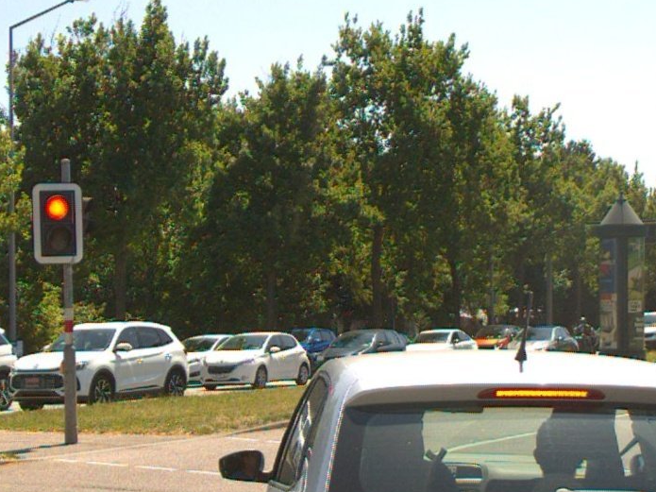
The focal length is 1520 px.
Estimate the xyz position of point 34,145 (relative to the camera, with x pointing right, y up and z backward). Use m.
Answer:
(-8.35, 2.71, -43.31)

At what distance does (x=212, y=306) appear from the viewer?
6172 cm

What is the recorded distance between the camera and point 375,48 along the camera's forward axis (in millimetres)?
62530

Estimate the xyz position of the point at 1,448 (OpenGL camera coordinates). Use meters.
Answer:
(-4.09, -2.41, -18.90)

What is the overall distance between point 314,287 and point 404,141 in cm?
1845

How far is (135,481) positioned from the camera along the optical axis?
15.2m

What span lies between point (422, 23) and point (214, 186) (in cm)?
1311

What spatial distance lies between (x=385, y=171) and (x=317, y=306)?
13.2m

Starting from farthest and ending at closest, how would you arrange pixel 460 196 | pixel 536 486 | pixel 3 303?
1. pixel 460 196
2. pixel 3 303
3. pixel 536 486

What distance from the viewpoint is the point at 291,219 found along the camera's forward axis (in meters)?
55.8

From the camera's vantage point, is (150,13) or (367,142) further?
(367,142)

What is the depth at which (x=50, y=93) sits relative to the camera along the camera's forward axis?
4364cm

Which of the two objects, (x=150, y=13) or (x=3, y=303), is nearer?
(x=150, y=13)

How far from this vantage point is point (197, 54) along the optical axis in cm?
4594

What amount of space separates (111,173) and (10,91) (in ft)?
14.2

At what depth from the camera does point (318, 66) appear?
185 feet

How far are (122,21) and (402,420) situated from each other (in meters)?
41.1

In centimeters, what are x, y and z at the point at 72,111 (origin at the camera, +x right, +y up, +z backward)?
(-764, 382, -4552)

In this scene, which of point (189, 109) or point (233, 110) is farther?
point (233, 110)

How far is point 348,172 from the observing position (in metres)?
57.5

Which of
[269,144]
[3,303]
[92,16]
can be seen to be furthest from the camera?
[269,144]

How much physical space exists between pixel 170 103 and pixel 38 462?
1125 inches

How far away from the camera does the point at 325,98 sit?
67.7 m
